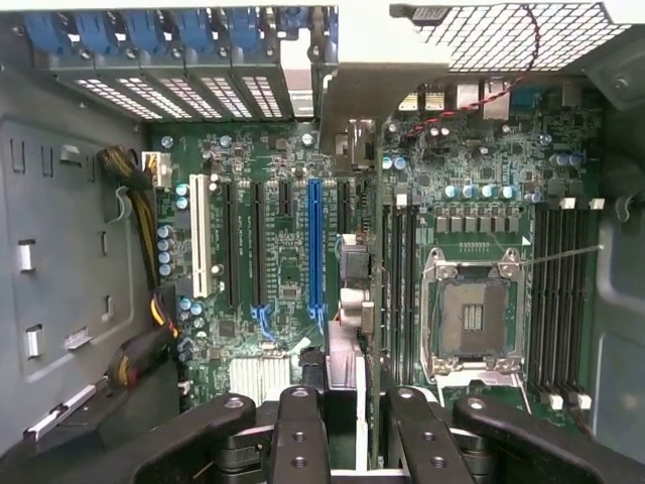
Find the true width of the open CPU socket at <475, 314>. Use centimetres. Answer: 7.8
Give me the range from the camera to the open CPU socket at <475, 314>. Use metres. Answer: 0.292
